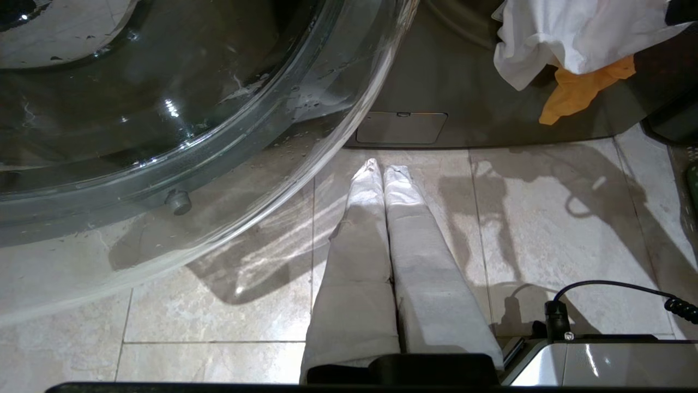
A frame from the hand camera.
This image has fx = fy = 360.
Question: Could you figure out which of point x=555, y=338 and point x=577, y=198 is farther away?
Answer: Point x=577, y=198

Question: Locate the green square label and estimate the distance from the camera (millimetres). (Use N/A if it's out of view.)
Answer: N/A

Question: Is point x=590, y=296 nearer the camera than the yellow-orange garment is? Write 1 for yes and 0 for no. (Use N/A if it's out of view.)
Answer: 0

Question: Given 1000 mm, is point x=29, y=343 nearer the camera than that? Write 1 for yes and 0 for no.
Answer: 1

